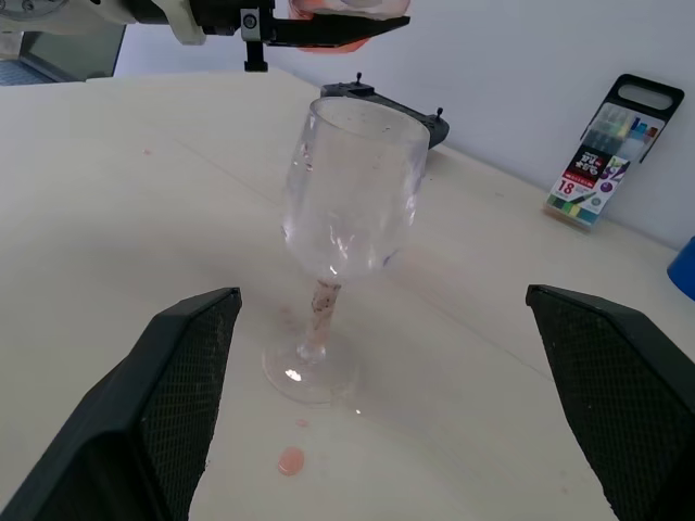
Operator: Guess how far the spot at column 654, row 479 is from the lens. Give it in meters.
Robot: 0.063
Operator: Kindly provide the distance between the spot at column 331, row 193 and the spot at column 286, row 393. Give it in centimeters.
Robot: 13.3
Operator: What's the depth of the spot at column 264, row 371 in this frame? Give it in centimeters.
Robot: 27.3
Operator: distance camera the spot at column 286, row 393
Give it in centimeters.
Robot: 26.3
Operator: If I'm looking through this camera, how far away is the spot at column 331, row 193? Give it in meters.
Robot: 0.200
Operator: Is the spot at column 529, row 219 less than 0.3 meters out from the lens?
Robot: no
